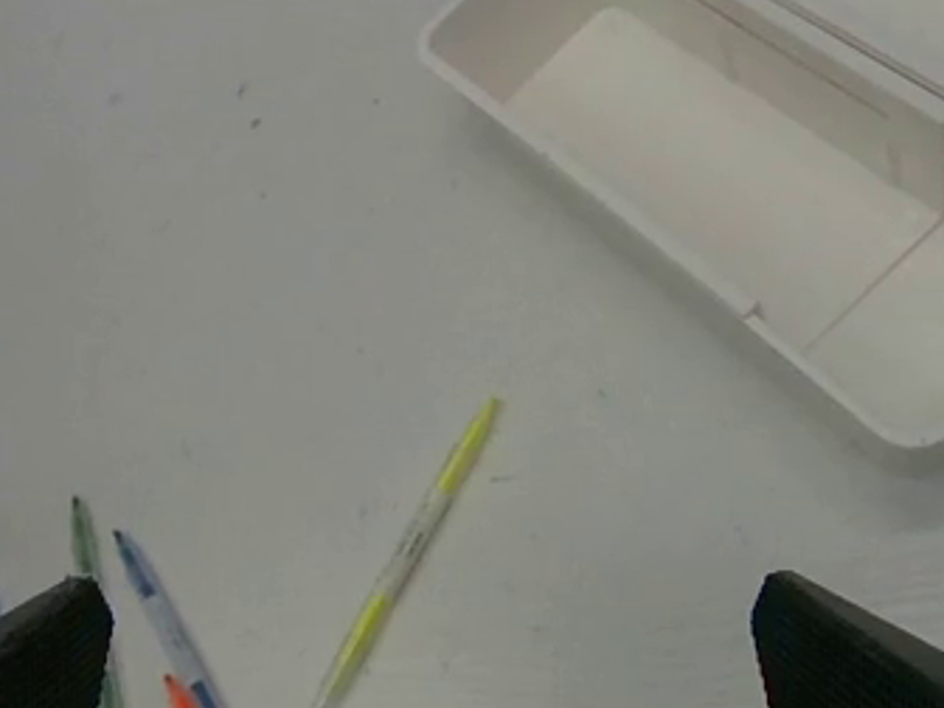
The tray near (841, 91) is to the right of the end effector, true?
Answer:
Yes.
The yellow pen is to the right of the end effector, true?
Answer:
No.
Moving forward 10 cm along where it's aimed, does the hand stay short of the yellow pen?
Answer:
Yes.
